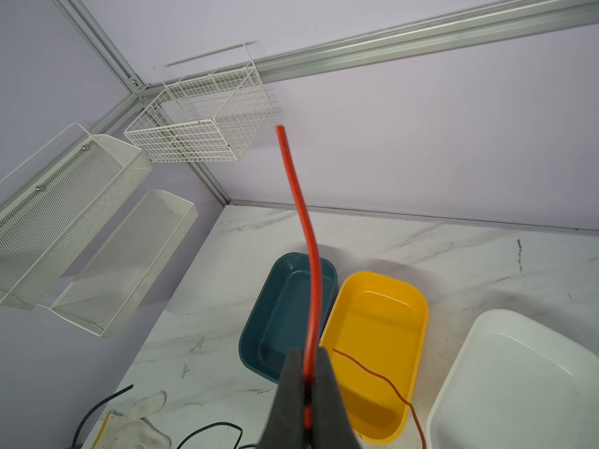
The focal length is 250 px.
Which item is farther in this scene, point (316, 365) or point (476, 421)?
point (476, 421)

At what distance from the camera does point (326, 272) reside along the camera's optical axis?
591 mm

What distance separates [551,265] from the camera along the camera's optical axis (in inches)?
18.24

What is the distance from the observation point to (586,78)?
0.318 meters

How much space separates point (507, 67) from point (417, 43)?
5.10 inches

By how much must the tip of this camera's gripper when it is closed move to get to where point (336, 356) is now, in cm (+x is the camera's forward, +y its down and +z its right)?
(41.0, 19.7, 7.3)

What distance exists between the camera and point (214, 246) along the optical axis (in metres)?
0.815

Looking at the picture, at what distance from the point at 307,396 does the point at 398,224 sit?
60.6 cm

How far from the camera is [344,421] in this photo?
6.3cm

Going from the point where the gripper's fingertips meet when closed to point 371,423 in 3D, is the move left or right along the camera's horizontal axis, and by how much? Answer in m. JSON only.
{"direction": "right", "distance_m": 0.120}

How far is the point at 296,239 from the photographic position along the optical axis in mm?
712

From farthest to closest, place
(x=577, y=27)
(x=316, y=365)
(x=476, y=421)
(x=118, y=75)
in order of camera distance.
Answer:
(x=118, y=75), (x=476, y=421), (x=577, y=27), (x=316, y=365)

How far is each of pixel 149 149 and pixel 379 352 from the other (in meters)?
0.598

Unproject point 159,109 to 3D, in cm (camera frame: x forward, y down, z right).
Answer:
(67.3, -29.0, -37.2)

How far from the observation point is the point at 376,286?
0.529m

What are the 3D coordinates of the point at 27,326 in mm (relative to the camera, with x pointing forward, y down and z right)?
(531, 195, -554)

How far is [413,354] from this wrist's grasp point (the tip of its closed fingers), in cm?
44.0

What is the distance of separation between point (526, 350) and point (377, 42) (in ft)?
1.684

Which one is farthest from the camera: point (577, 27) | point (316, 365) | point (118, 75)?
point (118, 75)

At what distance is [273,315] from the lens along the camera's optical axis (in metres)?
0.601

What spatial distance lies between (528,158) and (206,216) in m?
0.863

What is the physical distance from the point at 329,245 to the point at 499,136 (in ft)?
1.333

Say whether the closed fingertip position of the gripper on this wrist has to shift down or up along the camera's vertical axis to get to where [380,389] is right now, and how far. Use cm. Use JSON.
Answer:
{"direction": "down", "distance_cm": 22.5}

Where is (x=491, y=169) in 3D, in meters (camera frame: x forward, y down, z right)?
(0.468, -0.098, 0.366)

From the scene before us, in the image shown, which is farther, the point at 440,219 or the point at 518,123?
the point at 440,219

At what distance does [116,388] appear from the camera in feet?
2.272

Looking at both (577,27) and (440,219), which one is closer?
(577,27)
